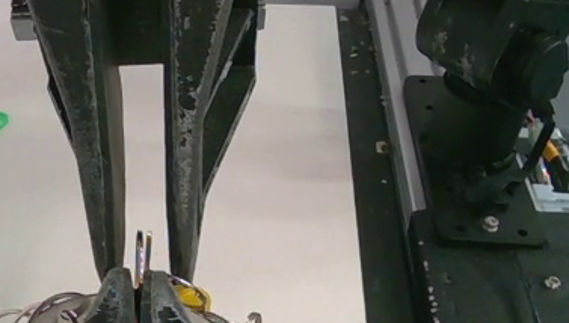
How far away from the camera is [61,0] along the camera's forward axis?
0.142 meters

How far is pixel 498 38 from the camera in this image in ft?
1.434

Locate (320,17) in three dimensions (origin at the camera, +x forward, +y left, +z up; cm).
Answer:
(72.2, -3.4, 15.1)

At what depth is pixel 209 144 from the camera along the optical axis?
0.599 ft

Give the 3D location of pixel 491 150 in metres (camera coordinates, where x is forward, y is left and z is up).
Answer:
(0.507, -0.144, 0.007)

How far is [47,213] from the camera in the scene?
46.2cm

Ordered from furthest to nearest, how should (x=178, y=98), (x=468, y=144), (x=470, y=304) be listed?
(x=468, y=144) → (x=470, y=304) → (x=178, y=98)

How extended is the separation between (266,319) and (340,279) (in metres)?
0.060

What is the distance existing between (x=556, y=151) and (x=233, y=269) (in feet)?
0.929

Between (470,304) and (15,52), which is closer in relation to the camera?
(470,304)

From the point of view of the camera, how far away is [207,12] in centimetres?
14.7

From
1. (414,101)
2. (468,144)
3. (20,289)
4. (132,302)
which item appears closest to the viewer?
(132,302)

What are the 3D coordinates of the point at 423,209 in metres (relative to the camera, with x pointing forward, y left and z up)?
(0.496, -0.096, -0.035)

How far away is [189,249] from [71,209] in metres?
0.343

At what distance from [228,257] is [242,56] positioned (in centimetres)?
27.1

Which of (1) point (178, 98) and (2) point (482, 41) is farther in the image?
(2) point (482, 41)

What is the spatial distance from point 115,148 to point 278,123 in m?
0.418

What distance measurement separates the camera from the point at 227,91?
19.4 cm

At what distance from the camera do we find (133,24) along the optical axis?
6.99 inches

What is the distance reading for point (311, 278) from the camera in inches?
17.36

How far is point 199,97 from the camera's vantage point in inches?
5.86

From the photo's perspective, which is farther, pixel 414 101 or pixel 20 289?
pixel 414 101

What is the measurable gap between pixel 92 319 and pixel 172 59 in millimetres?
64
